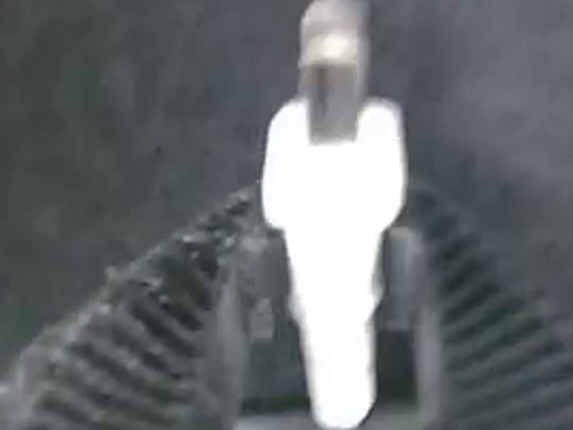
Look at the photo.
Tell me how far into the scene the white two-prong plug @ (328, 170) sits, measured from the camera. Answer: 11.6cm
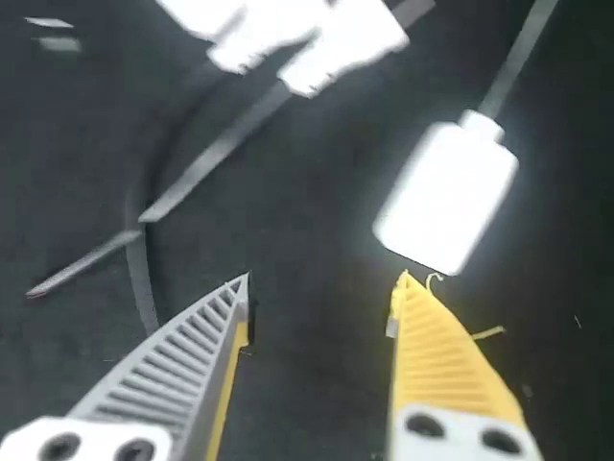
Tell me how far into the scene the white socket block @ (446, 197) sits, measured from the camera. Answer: 14.2cm
